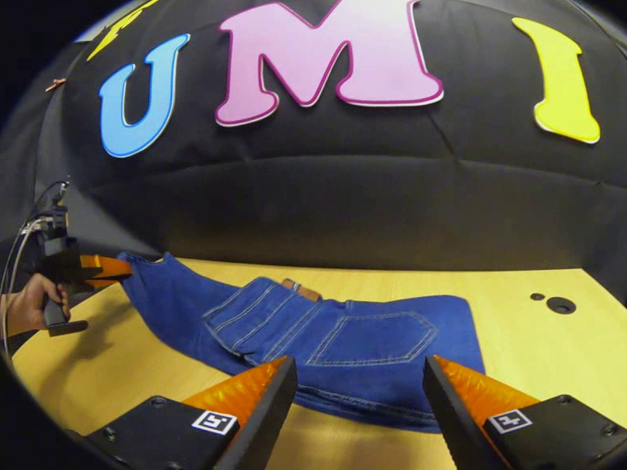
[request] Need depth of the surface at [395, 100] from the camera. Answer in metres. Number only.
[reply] 0.310
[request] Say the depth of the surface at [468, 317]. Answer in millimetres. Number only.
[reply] 267
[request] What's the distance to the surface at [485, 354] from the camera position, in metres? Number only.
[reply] 0.220
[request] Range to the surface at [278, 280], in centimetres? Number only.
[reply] 49.6
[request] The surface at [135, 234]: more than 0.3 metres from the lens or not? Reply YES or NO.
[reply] YES
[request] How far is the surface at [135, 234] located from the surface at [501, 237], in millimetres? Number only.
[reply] 893
